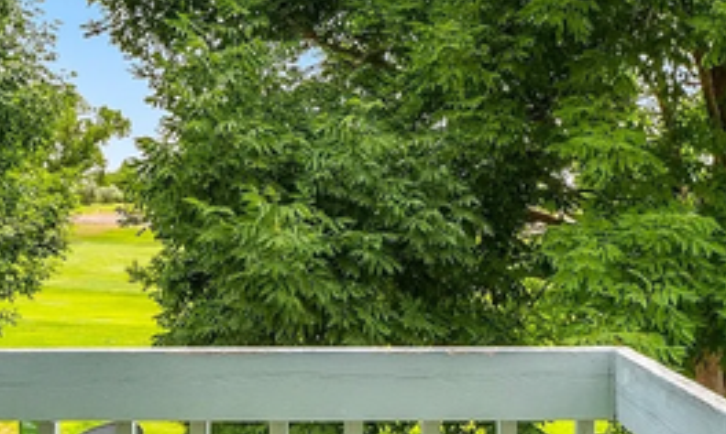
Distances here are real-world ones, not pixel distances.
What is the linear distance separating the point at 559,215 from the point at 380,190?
1.88m

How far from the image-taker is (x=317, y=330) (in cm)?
417

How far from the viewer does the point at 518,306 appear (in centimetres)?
527

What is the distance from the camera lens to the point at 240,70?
179 inches

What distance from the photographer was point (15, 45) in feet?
21.5

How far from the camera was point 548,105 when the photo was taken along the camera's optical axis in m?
4.98

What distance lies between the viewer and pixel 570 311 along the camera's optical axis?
153 inches

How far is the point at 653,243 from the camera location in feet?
12.9

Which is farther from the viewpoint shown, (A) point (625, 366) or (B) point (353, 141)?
(B) point (353, 141)

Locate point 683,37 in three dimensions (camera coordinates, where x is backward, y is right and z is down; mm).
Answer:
(-4417, 1661, -938)

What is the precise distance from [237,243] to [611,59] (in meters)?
2.18

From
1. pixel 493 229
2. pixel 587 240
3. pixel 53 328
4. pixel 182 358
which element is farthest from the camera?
pixel 53 328

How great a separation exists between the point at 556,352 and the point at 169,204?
12.3 feet

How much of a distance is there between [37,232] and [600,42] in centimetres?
451

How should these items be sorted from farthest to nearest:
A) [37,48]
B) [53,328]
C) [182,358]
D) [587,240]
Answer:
1. [53,328]
2. [37,48]
3. [587,240]
4. [182,358]

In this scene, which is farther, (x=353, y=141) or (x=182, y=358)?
(x=353, y=141)

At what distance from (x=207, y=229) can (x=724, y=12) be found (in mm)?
2566

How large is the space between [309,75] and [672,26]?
2.26 m

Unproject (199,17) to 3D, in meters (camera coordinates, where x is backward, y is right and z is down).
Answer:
(-5.42, -1.06, -1.29)

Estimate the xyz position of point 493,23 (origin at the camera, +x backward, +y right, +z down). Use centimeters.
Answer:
(-456, 70, -105)

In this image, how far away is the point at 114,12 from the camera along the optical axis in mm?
6221

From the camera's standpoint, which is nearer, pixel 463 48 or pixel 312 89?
pixel 463 48

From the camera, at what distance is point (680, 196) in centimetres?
490
